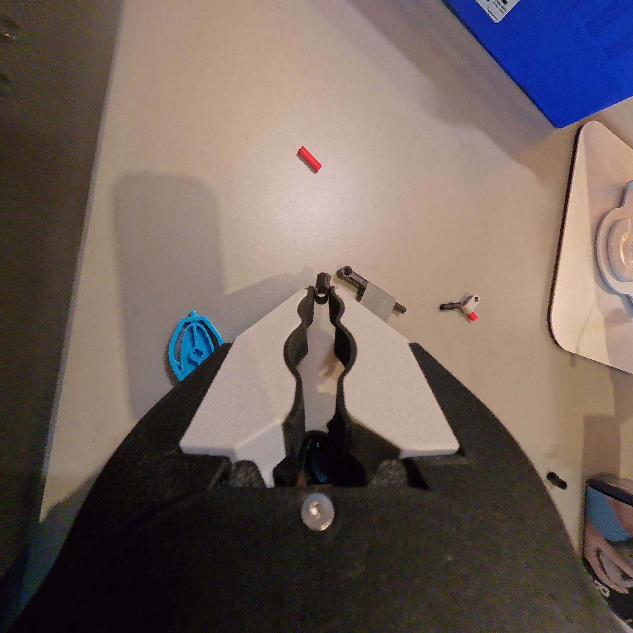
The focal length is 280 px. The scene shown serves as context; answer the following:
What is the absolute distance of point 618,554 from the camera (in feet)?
0.769

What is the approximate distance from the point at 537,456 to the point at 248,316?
0.885 feet

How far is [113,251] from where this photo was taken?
0.456 feet

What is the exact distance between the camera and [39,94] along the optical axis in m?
0.116

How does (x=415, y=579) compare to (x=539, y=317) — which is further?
(x=539, y=317)

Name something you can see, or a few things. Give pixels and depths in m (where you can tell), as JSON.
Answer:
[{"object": "white sleeve", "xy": [370, 289], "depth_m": 0.181}, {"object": "red pin", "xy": [309, 159], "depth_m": 0.170}, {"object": "small black connector", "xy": [321, 289]}, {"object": "clear holder", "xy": [603, 249]}, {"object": "beige table", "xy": [403, 161], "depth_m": 0.198}]

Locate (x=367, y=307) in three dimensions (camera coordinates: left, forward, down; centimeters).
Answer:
(-3.3, 18.1, -0.6)

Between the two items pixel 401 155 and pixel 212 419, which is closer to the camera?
pixel 212 419

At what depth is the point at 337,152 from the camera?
0.181 meters

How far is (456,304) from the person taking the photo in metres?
0.206

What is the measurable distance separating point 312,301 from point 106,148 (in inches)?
4.93

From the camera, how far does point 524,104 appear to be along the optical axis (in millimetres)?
241

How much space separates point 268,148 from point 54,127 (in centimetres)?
9.5

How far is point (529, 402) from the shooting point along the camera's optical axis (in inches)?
9.37

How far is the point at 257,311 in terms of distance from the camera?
163 millimetres

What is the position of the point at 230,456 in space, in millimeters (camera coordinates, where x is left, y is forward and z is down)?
(19, 63, 31)

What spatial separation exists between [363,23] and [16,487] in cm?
31.4

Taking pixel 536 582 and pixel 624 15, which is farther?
pixel 624 15
